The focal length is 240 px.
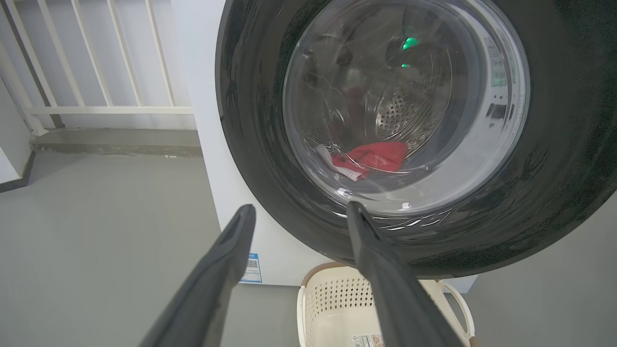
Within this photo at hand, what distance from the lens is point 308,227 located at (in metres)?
0.41

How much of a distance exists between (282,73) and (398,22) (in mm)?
169

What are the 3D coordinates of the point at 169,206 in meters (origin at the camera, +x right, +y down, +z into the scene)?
(-0.485, 0.141, 0.836)

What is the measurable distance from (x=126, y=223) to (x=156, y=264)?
234 millimetres

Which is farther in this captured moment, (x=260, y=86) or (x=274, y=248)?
(x=274, y=248)

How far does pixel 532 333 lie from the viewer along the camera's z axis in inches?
19.12

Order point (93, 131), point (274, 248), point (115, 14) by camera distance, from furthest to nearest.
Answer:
1. point (93, 131)
2. point (115, 14)
3. point (274, 248)

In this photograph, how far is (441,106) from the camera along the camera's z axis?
37.6 cm

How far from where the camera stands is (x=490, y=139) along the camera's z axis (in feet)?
1.22

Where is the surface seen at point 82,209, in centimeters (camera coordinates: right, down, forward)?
(-78.9, 15.4, 81.1)

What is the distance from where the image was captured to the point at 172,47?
948 millimetres

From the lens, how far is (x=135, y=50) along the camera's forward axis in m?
0.96

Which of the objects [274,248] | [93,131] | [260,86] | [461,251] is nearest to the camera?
[260,86]

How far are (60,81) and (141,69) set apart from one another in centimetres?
43.6

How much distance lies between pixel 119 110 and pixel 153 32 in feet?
1.41

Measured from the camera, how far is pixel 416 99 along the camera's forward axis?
385 mm

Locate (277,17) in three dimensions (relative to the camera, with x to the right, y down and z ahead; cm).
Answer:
(-3.4, -17.6, 27.9)

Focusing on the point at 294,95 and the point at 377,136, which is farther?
the point at 377,136

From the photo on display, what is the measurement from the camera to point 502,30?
28.7 centimetres

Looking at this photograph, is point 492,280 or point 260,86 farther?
point 492,280

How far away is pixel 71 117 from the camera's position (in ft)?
3.98

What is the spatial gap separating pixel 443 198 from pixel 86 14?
4.551 feet

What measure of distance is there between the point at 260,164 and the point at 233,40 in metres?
0.17
